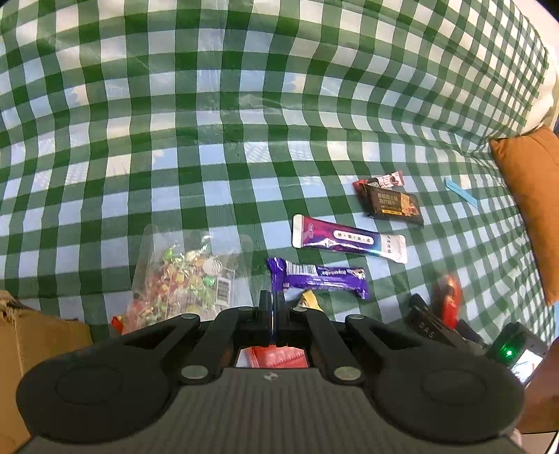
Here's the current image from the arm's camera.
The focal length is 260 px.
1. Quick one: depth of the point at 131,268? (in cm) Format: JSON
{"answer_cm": 23.0}
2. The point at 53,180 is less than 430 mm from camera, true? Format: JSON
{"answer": true}
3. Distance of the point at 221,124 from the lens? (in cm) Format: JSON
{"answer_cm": 30.8}
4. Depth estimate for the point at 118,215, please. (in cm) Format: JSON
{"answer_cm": 24.7}
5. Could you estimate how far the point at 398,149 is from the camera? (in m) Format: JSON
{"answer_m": 0.383}
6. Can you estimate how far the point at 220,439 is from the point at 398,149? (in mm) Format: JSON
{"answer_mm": 448}
